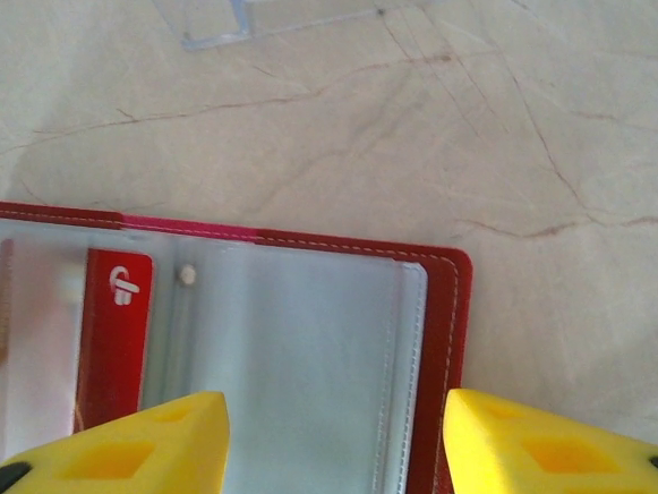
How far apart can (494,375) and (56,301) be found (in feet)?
0.422

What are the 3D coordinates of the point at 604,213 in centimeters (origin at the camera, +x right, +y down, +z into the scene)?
(7.0, -0.8, 11.2)

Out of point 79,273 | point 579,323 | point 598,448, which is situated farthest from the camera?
point 79,273

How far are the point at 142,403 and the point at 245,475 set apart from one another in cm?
3.7

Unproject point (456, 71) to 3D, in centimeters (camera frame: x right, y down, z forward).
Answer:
(3.5, -4.8, 12.1)

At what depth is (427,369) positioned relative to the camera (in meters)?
0.118

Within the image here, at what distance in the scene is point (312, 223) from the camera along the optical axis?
0.416 ft

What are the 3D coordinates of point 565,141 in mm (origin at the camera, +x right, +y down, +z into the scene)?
(61, -27, 114)

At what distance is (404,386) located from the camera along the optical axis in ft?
0.390

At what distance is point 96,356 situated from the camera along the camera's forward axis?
13.2 cm

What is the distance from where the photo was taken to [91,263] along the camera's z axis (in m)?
0.132

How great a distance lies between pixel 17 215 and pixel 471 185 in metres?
0.142

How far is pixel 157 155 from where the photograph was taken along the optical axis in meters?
0.138

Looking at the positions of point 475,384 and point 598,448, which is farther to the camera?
point 475,384

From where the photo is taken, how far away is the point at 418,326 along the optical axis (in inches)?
4.70

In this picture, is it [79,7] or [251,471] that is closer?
[251,471]

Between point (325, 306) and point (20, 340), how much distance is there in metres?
0.096

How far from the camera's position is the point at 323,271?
12.5 centimetres

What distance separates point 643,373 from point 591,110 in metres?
0.067

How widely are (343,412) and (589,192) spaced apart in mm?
86

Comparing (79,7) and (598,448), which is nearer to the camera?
(598,448)

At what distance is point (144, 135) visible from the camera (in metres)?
0.139

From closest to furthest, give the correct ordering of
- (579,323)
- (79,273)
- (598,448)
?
(598,448), (579,323), (79,273)
